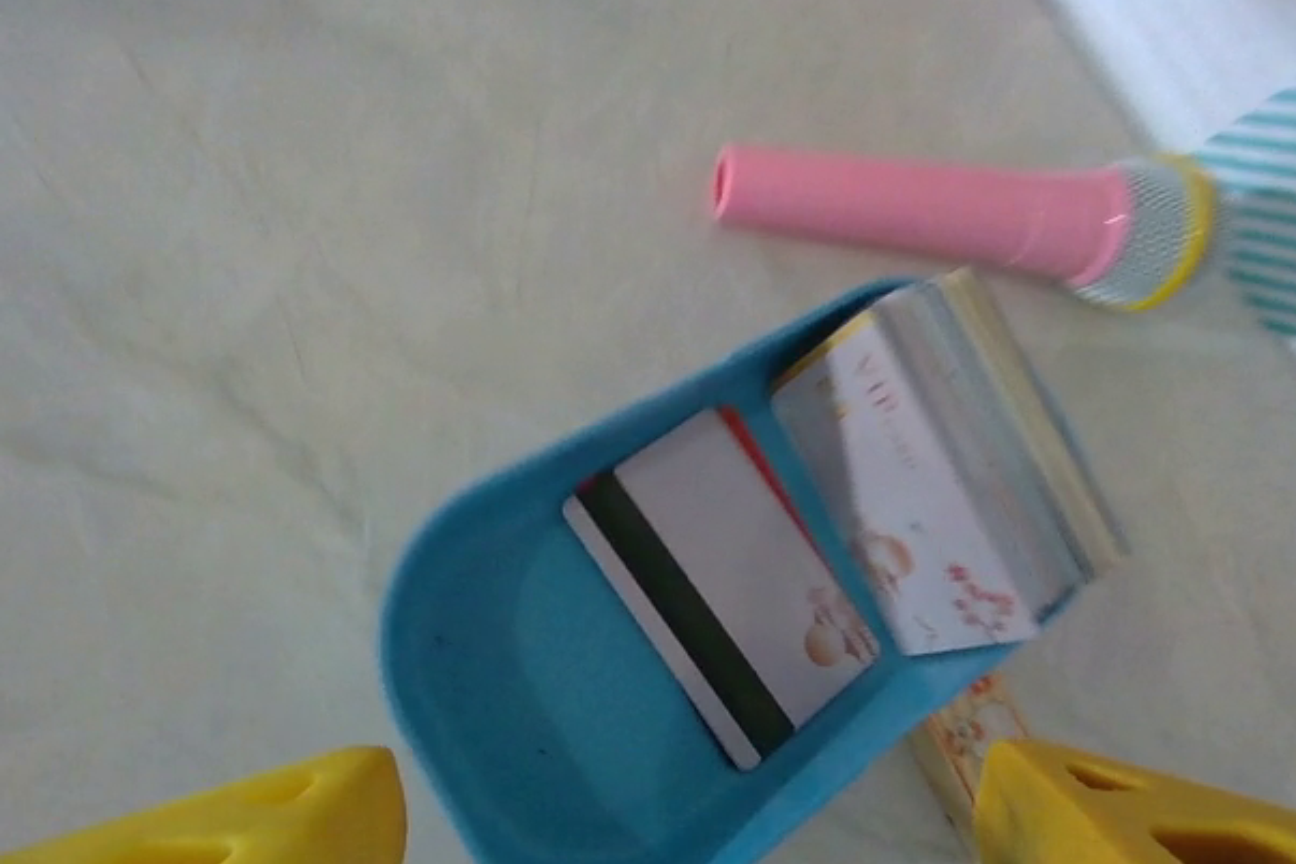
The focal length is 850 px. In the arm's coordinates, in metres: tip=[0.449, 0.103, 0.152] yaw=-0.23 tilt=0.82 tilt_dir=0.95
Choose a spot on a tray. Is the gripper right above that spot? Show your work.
Tray: at (484, 688)
Spot straight below the gripper: (490, 753)
Gap right in the picture: about -0.003 m
Gap up in the picture: about 0.016 m
Picture right, in the arm's axes = (cos(yaw), sin(yaw)) = (cos(-0.23), sin(-0.23)) = (0.974, -0.228)
Picture up, in the arm's axes = (-sin(yaw), cos(yaw)) = (0.228, 0.974)
Move = gap right * picture right + gap up * picture up = -0.003 * (0.974, -0.228) + 0.016 * (0.228, 0.974) = (0.001, 0.016) m
Target = tip + move = (0.449, 0.103) + (0.001, 0.016) = (0.450, 0.119) m
Length of the move = sqrt(0.001^2 + 0.016^2) = 0.016 m
Lined up (within 0.02 m)? 0.016 < 0.02, so yes
